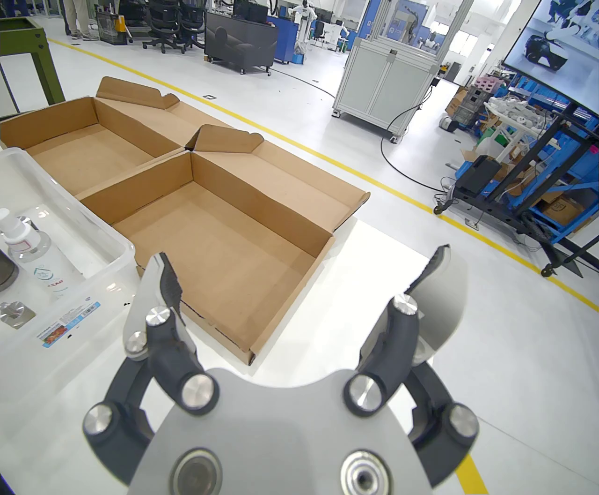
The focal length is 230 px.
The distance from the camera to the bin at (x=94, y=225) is 26.4 centimeters.
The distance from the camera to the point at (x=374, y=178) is 195.5 centimeters.
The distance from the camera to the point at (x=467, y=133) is 375.0 centimeters.
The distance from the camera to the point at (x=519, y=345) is 112.1 centimeters.
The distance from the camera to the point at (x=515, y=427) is 83.9 centimeters.
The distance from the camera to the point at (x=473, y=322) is 115.9 centimeters.
